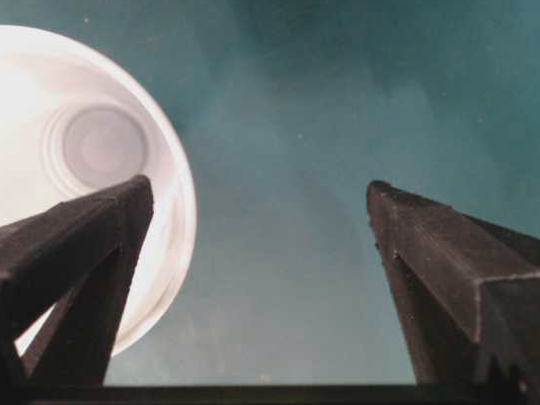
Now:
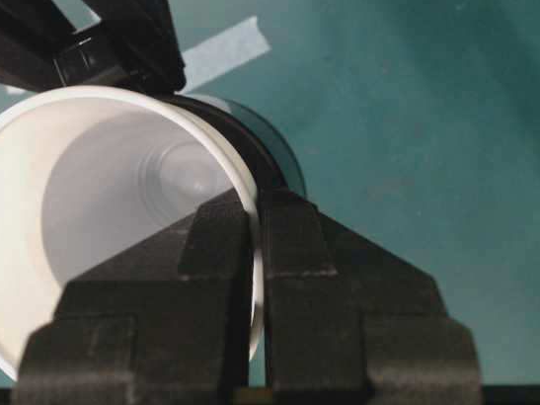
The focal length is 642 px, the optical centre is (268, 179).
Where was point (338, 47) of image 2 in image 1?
out of view
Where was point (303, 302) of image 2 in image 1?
on the gripper
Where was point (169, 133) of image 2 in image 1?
moved
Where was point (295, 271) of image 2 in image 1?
on the gripper
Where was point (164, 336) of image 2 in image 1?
on the gripper
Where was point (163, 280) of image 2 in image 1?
on the gripper
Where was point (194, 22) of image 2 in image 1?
out of view
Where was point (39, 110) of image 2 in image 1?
moved
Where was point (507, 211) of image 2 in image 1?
[415, 133]
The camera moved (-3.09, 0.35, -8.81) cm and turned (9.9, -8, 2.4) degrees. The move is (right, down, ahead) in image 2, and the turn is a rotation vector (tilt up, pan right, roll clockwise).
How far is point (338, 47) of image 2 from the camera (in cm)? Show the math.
Same point in image 1: out of view, so can't triangulate
Depth ≈ 29.7 cm
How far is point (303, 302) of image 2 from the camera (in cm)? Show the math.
Same point in image 1: it moves with the camera, so can't triangulate
Depth ≈ 8.7 cm
